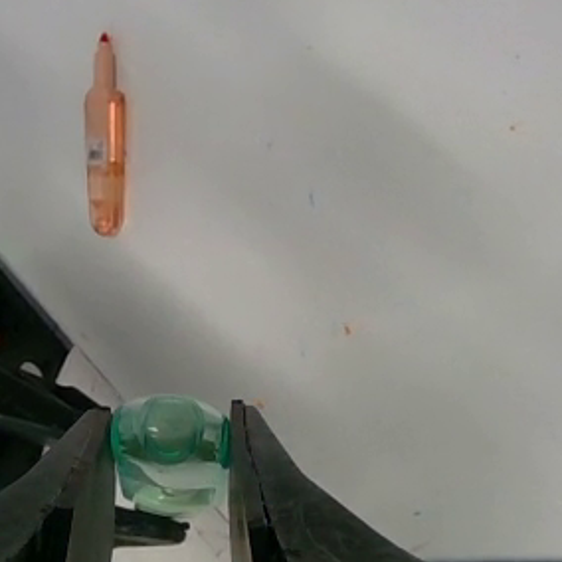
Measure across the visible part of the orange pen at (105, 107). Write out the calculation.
Actual size ~ 11.9 cm
Edges: (105, 32), (105, 236)
Size in pixels = 236 - 32 = 204 px
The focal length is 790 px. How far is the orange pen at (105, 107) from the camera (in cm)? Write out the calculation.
Depth = focal length * actual size / size in pixels = 790 * 11.9 / 204 = 46.1 cm
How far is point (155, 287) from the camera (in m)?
0.463
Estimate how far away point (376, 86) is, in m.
0.348
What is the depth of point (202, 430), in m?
0.134
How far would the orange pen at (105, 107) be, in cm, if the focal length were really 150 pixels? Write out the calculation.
Depth = focal length * actual size / size in pixels = 150 * 11.9 / 204 = 8.8 cm
